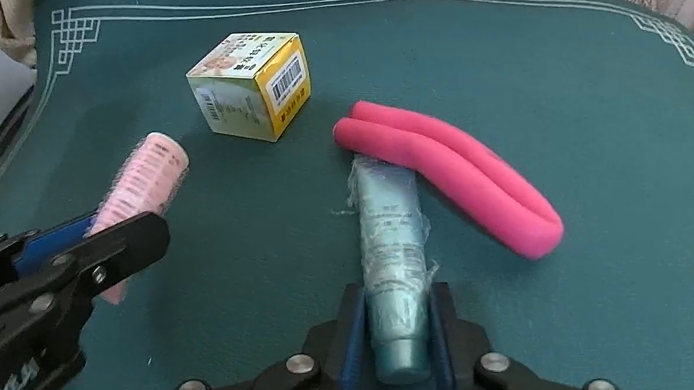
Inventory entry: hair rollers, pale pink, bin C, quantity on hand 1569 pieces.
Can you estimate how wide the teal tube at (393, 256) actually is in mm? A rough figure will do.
24mm
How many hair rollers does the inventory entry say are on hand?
The entry lists 1569 pieces on hand.
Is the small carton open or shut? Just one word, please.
Shut
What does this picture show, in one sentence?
It shows two black grippers over a green surface, one holding a plastic-wrapped teal tube and the other a pale pink cylinder, with a small box and a bent bright pink piece nearby.
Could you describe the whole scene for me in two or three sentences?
A black gripper is holding a teal tube wrapped in clear plastic over a dark green surface with a pale decorative border. A bright pink, bent foam-like piece lies by the tube's far end, and a small yellow and white box sits further back. On the left, another black gripper holds a pale pink cylinder that looks like a hair roller.
